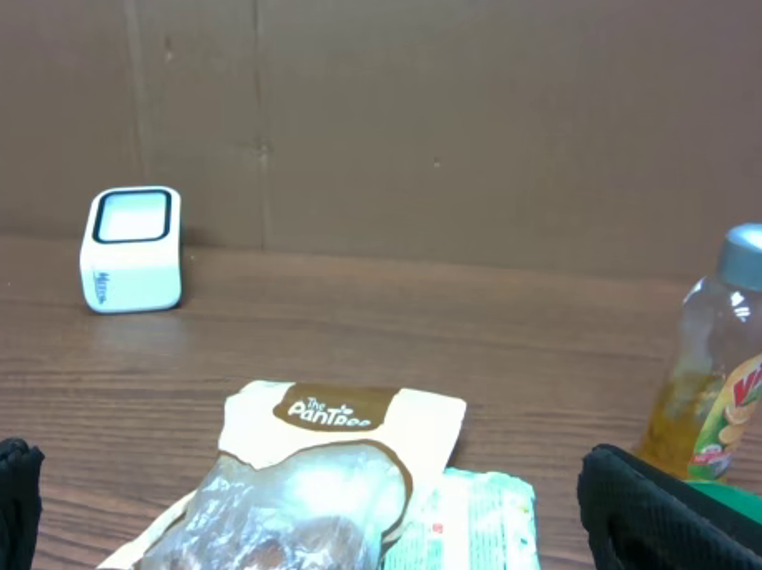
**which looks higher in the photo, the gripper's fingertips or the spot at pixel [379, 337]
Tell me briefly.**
The spot at pixel [379, 337] is higher in the photo.

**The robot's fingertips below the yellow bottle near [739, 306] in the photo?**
Yes.

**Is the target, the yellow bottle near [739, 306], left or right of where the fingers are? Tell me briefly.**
Looks like right.

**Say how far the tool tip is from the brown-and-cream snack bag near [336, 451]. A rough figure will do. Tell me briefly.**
212 millimetres away.

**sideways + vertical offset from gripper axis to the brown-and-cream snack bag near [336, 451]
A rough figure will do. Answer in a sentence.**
The gripper should go 7 millimetres right and 142 millimetres down.

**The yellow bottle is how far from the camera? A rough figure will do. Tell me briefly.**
Around 264 millimetres.

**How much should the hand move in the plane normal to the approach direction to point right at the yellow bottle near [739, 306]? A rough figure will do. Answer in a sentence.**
In the end effector's frame, pointing the fingers straight at the yellow bottle near [739, 306] calls for a shift of 205 millimetres right and 53 millimetres down.

